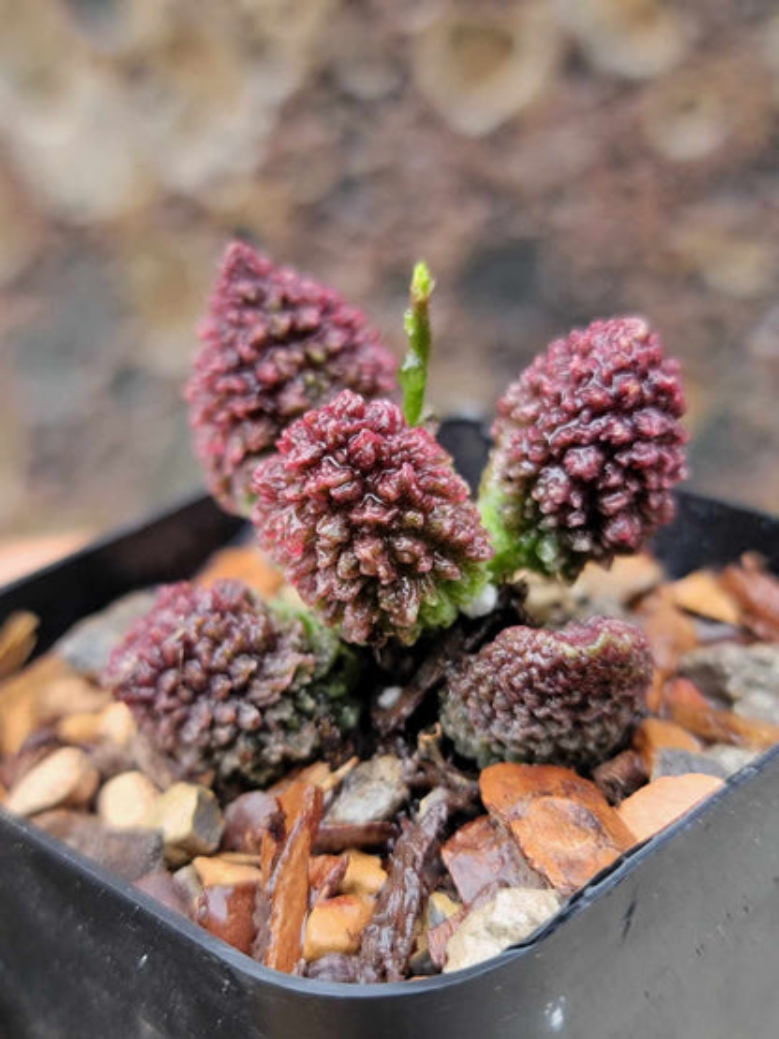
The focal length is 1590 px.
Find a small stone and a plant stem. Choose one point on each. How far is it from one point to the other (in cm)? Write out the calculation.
Small stone: pixel (107, 843), depth: about 15.8 cm
Plant stem: pixel (416, 345), depth: about 15.5 cm
Offset in the image plane: about 5.8 cm
Depth offset = 15.8 - 15.5 = 0.3 cm
Straight-line distance = sqrt(offset in the image plane^2 + depth offset^2) = sqrt(5.8^2 + 0.3^2) = 5.8 cm
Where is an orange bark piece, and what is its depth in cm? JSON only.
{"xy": [293, 886], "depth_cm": 14.3}
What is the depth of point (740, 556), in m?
0.192
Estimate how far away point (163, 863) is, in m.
0.154
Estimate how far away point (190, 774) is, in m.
0.160
